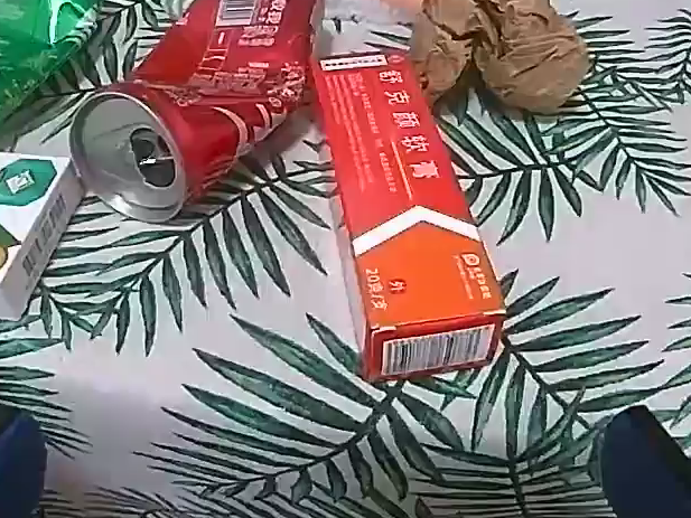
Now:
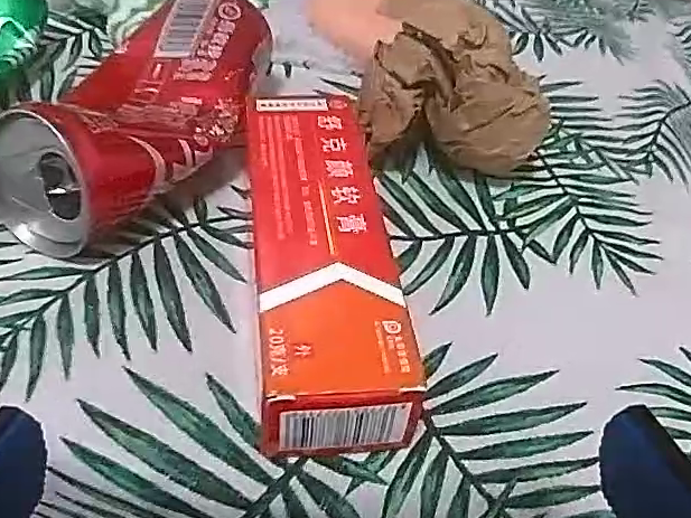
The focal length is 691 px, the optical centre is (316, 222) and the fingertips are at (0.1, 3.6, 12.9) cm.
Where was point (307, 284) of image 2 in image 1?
[393, 227]
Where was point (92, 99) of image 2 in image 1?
[163, 71]
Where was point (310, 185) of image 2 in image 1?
[382, 137]
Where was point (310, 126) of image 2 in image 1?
[374, 82]
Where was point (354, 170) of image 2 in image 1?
[419, 120]
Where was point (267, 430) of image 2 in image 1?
[371, 358]
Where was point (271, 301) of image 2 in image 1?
[363, 245]
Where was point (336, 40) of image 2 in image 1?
out of view
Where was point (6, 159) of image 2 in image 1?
[96, 137]
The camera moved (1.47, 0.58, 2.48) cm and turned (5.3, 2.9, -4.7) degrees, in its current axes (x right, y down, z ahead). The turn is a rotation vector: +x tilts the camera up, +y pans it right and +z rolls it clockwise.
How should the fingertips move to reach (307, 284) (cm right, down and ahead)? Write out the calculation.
Match in image 1: (393, 227)
Lens distortion: small
Without the rotation = (393, 227) rotated by (-5.3, -2.9, 4.7) degrees = (355, 296)
Parallax in x = 355 - 307 = 48 px
Pixels from centre = 355 - 316 = 39 px
Depth = (focal length * move right - pixels from centre * move ahead) / parallax = (691 * 1.47 - 39 * 2.48) / 48 = (1015.77 - 96.72) / 48 = 919.05 / 48 = 19.1 cm
Right of the camera = (x - centre x) * depth / focal length = (307 - 316) * 19.1 / 691 = -0.2 cm
Down from the camera = (y - centre y) * depth / focal length = (284 - 222) * 19.1 / 691 = 1.7 cm
Offset = (right, down, depth) - fingertips = (-0.2, 1.7, 19.1) - (0.1, 3.6, 12.9) = (-0.3, -1.9, 6.2) cm
Is that point where the fingertips would close? no
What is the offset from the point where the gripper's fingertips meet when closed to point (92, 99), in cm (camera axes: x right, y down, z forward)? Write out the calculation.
Match in image 1: (163, 71)
Lens distortion: too large to triangulate
Estimated depth ~ 27.8 cm
Right of the camera ~ -9.4 cm
Down from the camera ~ -5.2 cm
Offset = (right, down, depth) - fingertips = (-9.4, -5.2, 27.8) - (0.1, 3.6, 12.9) = (-9.5, -8.8, 14.9) cm
Is that point where the fingertips would close? no
